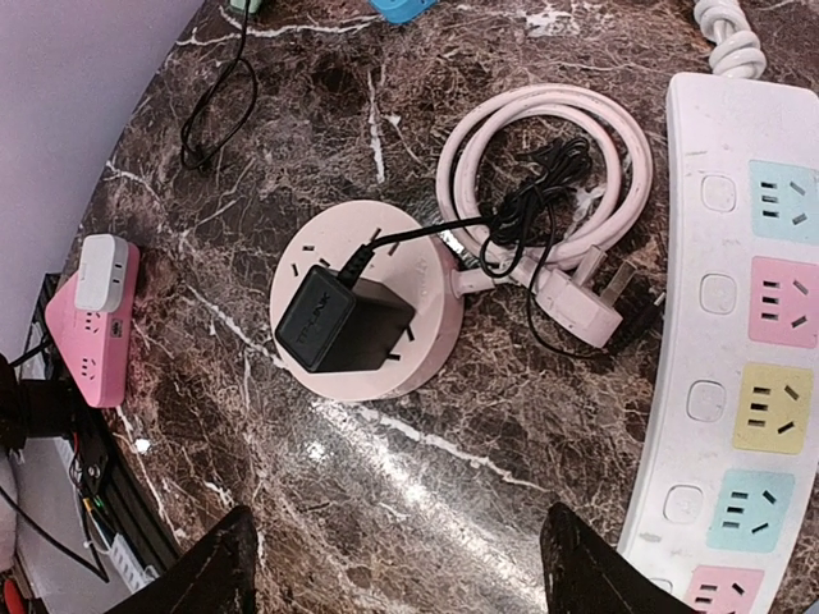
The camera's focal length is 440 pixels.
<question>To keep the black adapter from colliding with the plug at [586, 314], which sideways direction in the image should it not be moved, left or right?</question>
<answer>right</answer>
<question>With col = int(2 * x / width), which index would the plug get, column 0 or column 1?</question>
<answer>column 1</answer>
